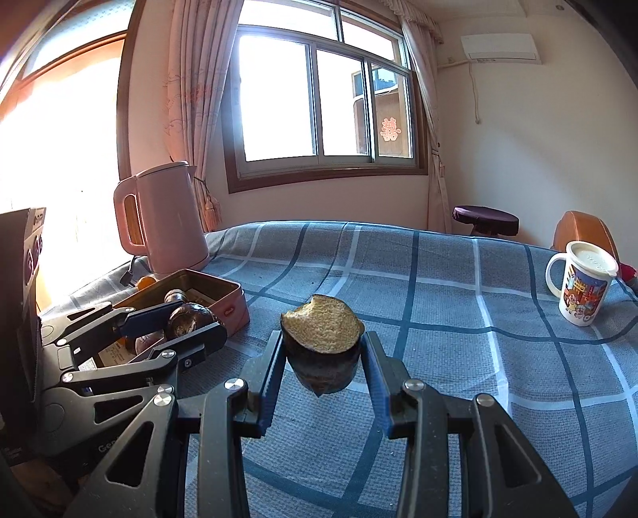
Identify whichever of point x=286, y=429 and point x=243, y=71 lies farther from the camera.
Point x=243, y=71
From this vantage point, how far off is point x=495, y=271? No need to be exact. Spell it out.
Three hundred ten millimetres
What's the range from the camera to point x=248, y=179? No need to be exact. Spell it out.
One thousand one hundred sixty-five millimetres
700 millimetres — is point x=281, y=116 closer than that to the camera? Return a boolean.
False
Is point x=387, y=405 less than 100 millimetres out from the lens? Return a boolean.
True
